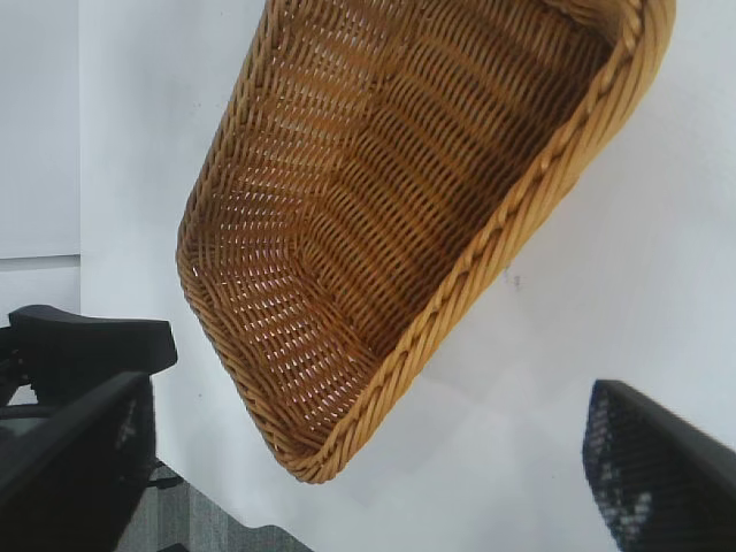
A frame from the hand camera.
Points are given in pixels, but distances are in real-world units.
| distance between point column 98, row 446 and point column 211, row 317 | 0.253 m |
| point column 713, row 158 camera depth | 0.240 m |
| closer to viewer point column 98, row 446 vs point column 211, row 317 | point column 98, row 446 |
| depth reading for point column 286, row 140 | 0.348 m |
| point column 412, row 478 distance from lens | 0.351 m |
